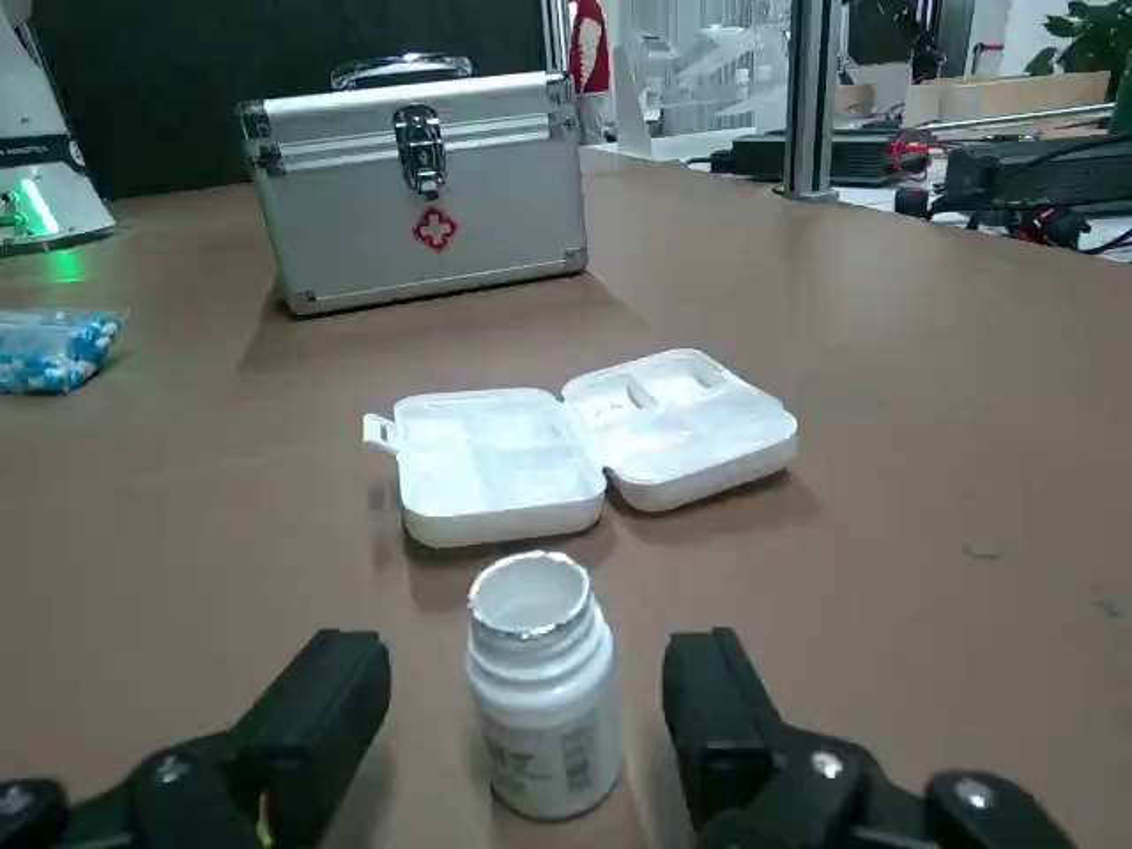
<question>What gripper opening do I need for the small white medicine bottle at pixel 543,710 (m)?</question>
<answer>approximately 0.029 metres</answer>
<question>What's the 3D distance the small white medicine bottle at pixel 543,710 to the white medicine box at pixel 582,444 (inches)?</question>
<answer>approximately 6.1 inches</answer>
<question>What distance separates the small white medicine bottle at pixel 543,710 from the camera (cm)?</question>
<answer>approximately 13.8 centimetres</answer>
